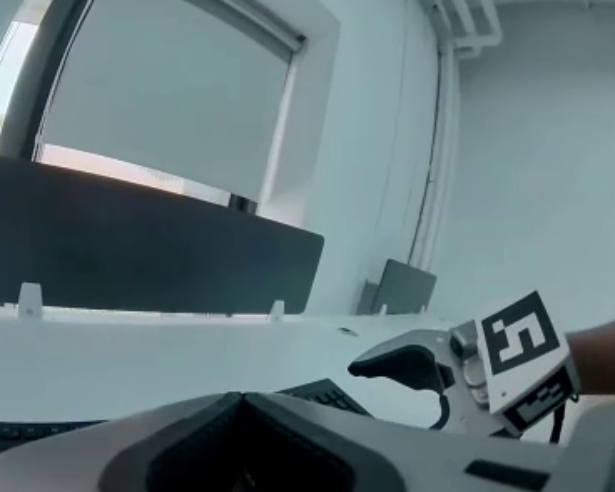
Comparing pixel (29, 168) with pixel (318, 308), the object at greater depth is pixel (318, 308).
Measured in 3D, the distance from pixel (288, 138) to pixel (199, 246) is 58.2 cm.
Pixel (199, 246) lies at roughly 45.7 cm from the camera.
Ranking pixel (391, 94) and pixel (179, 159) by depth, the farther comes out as pixel (391, 94).
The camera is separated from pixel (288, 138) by 87.1 cm.
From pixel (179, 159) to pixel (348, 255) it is 70.4 cm.
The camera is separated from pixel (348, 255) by 102.3 cm.
